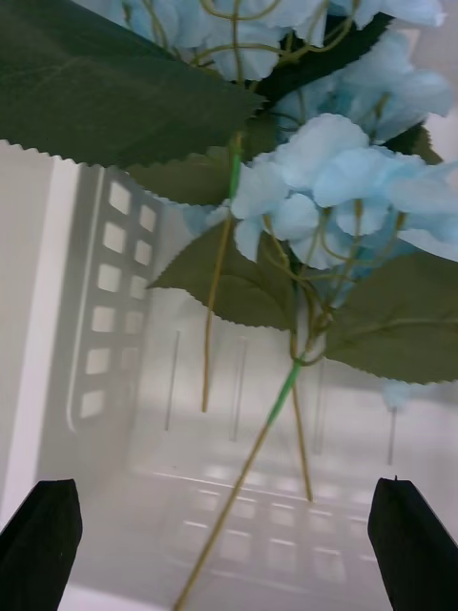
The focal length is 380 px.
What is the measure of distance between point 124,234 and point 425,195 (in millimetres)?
173

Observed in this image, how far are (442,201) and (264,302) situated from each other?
11.2cm

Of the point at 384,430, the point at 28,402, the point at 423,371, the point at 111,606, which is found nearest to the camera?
the point at 111,606

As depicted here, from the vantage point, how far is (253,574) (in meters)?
0.183

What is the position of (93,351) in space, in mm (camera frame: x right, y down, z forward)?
(-79, 27, 221)

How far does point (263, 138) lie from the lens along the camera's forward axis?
193mm

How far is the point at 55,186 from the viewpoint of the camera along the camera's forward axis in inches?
7.69

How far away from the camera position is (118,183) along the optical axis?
0.750ft

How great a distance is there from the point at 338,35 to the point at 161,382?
0.235 metres

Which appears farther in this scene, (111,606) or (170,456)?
(170,456)

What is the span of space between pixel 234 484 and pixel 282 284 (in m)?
0.147

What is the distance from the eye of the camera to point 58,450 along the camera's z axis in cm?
19.9

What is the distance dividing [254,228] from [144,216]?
3.97 inches

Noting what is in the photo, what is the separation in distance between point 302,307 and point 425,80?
14.9 centimetres

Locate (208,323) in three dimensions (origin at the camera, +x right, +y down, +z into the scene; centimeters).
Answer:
(-1.4, 1.3, 27.8)

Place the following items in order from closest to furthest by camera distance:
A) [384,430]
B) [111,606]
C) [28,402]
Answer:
[111,606], [28,402], [384,430]

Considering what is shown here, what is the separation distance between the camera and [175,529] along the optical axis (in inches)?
8.25

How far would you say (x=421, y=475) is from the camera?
0.251 metres

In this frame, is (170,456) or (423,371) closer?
(423,371)

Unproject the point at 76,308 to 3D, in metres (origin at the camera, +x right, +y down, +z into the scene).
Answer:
(-0.081, 0.002, 0.202)

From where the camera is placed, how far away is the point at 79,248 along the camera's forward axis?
20.1 cm

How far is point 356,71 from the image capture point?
0.620 ft

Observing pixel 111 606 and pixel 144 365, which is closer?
pixel 111 606
